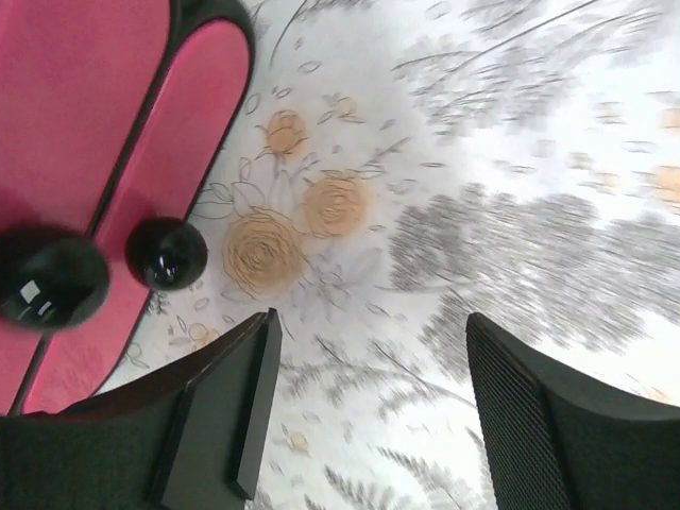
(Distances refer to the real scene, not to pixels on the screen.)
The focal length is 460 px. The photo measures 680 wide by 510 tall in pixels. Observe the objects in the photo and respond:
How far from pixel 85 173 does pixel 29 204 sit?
0.059 feet

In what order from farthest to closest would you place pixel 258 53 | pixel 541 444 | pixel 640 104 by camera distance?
pixel 258 53
pixel 640 104
pixel 541 444

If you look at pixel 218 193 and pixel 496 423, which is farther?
pixel 218 193

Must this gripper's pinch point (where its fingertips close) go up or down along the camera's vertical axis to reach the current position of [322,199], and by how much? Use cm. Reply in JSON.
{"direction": "up", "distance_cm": 4.5}

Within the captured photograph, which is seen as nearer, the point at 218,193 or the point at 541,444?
the point at 541,444

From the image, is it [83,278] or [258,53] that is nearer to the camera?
[83,278]

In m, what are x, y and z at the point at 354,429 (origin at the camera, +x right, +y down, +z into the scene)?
(0.007, 0.084, 0.217)

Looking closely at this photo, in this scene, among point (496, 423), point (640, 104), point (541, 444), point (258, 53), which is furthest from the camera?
point (258, 53)

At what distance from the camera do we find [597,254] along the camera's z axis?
185 mm

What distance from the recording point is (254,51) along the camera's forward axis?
19.5 cm

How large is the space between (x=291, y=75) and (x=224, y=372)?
15.0cm

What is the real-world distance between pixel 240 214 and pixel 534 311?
5.53 inches

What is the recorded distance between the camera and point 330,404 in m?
0.218

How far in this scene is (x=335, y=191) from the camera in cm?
20.7

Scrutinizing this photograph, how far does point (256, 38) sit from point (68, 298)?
14.1 cm

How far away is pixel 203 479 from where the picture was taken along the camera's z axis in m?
0.087

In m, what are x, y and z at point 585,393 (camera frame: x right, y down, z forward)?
(0.043, 0.024, 0.076)

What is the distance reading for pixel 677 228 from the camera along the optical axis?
17.7cm

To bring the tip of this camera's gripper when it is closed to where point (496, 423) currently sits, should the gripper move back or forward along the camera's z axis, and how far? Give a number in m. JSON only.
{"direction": "back", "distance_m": 0.041}

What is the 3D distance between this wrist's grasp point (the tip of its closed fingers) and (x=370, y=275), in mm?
60

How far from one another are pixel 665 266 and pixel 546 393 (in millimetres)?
146

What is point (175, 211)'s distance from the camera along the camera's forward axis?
0.201 meters

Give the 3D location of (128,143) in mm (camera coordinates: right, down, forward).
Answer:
(-66, -35, 148)

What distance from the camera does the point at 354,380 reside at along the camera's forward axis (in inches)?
8.45

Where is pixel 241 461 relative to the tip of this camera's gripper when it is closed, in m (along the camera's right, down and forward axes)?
(-0.033, 0.029, -0.040)

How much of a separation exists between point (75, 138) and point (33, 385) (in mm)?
92

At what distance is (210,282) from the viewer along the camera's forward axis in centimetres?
22.4
